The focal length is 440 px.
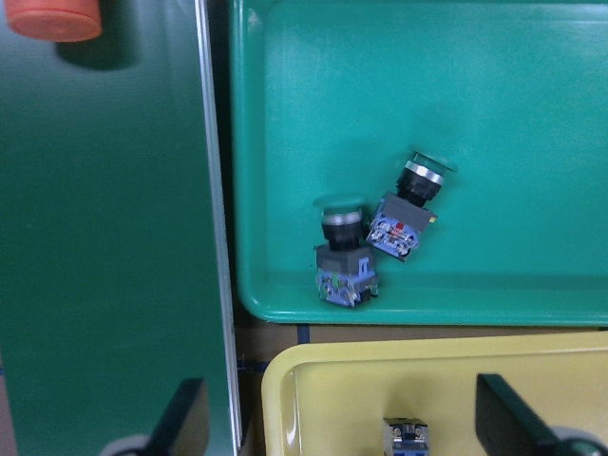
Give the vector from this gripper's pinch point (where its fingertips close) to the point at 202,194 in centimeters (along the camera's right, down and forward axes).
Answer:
(-7.4, -7.8, 10.7)

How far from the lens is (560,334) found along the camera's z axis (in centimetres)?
31.9

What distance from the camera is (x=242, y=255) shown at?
321mm

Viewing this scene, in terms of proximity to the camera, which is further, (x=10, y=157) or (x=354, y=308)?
(x=354, y=308)

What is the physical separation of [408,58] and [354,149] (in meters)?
0.07

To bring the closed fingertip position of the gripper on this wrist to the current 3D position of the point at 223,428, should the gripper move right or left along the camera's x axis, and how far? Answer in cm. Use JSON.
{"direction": "left", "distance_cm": 6.6}

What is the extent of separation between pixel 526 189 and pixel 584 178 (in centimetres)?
4.3

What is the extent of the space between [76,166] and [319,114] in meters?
0.17

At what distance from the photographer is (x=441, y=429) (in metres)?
0.36

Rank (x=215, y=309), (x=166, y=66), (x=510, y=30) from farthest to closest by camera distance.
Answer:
(x=510, y=30)
(x=215, y=309)
(x=166, y=66)

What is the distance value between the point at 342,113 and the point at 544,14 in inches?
6.12

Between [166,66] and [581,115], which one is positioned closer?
[166,66]

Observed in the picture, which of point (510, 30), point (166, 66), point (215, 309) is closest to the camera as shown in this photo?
point (166, 66)

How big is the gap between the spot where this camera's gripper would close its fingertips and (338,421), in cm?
22.6

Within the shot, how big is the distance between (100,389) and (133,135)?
16.6cm

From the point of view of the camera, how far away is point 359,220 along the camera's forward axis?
310 millimetres

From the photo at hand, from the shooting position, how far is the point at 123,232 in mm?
273

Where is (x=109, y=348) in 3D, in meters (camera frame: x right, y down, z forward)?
(-0.127, 0.078, 0.285)

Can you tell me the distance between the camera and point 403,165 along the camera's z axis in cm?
32.9

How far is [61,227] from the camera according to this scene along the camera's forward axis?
0.898ft

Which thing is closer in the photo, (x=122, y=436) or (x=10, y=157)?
(x=10, y=157)

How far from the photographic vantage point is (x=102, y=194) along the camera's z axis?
10.61 inches

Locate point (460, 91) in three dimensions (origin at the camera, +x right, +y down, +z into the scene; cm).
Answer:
(11.1, -9.8, 31.8)

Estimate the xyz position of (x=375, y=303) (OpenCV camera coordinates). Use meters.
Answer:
(0.052, 0.057, 0.331)

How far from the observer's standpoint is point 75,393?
29.0 centimetres

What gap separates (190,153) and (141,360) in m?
0.14

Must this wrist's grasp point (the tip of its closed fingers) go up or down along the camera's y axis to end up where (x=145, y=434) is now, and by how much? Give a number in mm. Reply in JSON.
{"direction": "down", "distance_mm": 80}
